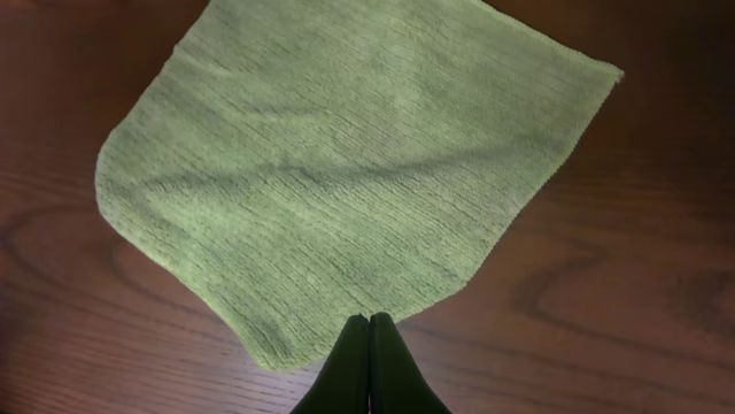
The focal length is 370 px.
**Question:** depth from camera for the point at <161, 289>
Measure in metres. Just the number.
**Answer:** 0.299

**Question:** Quick sanity check: the point at <257, 142> more than 0.44 m out from the camera?
**Answer:** no

**Question:** What's the camera depth reading for the point at <457, 391> in metres? Just the number.
**Answer:** 0.247

**Question:** Guess how far the point at <236, 188> is from the lens. Measure in metres. Just the number.
**Answer:** 0.291

**Question:** Camera-wise, the point at <531, 135> or the point at <204, 100>, which is closer?
**Answer:** point at <531, 135>

**Question:** Guess how far the point at <563, 339> is from the lens. Measure in metres. Just the number.
**Answer:** 0.236

**Question:** How far is the point at <531, 135> to the point at <204, 100> in metres? Just the number.
**Answer:** 0.250

